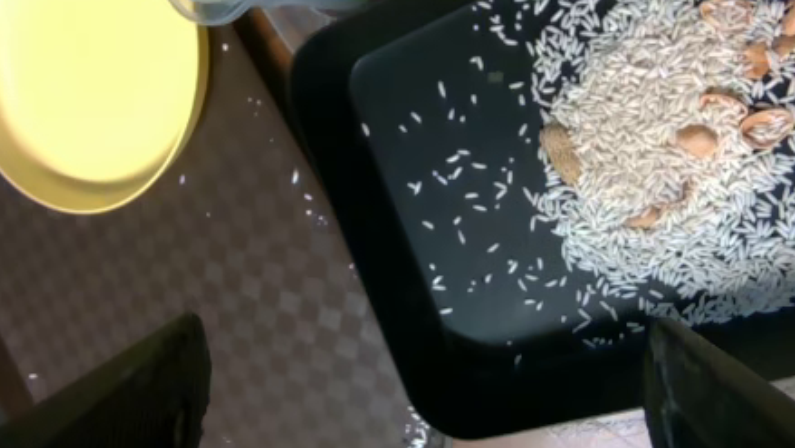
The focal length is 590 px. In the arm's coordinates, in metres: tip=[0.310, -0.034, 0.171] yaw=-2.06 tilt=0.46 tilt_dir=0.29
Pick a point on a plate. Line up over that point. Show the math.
Plate: at (80, 53)
Going straight down, the gripper lands at: (553, 192)
Offset right in the picture ≈ -0.273 m
Offset up in the picture ≈ 0.064 m
Picture right, in the arm's axes = (cos(yaw), sin(yaw)) = (cos(-2.06), sin(-2.06)) = (-0.470, -0.883)
Picture up, in the arm's axes = (-sin(yaw), cos(yaw)) = (0.883, -0.470)
Move = offset right × picture right + offset up × picture up = -0.273 × (-0.470, -0.883) + 0.064 × (0.883, -0.470) = (0.185, 0.211) m
New position = tip + move = (0.310, -0.034) + (0.185, 0.211) = (0.495, 0.177) m
Distance to move = √(0.185² + 0.211²) = 0.281 m
Already lined up (within 0.02 m)? 0.281 ≥ 0.02, so no
